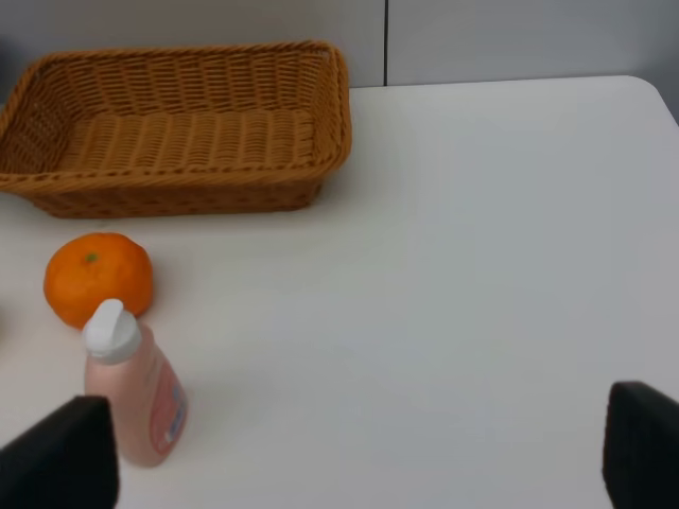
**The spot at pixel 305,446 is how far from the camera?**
15.7 inches

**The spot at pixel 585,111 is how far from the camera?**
24.2 inches

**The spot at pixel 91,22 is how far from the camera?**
23.7 inches

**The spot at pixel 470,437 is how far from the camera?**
15.7 inches

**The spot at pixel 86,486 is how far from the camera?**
4.2 inches

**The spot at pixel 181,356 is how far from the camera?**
17.6 inches

